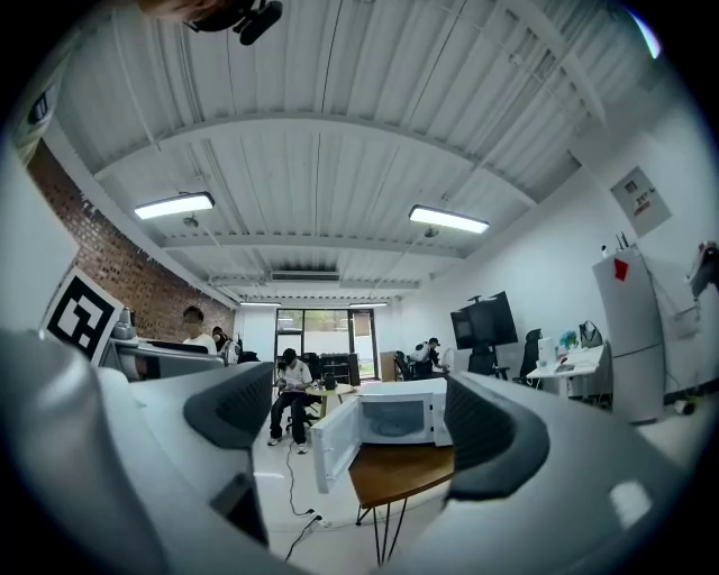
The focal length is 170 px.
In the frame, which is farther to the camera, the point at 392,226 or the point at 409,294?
the point at 409,294

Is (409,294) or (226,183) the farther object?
(409,294)

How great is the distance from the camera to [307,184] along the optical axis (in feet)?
6.67

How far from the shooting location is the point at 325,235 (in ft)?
9.69

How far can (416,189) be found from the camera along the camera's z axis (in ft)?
7.05

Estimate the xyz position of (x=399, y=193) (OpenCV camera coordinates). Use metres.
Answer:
(0.612, -1.125, 2.220)

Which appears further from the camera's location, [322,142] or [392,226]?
[392,226]

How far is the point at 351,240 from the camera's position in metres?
3.08

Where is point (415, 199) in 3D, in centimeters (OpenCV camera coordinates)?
(87.0, -109.1, 230.1)

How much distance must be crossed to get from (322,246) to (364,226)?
809 millimetres

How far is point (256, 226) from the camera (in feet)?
8.53

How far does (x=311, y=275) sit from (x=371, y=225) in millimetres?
2053

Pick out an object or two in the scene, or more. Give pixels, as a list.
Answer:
- microwave (403, 418)
- door (334, 441)

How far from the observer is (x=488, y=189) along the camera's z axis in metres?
1.98

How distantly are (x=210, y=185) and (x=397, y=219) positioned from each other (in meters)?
2.84

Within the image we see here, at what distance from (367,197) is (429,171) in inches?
35.56

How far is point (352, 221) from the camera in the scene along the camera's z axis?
2699mm

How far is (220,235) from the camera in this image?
2623mm
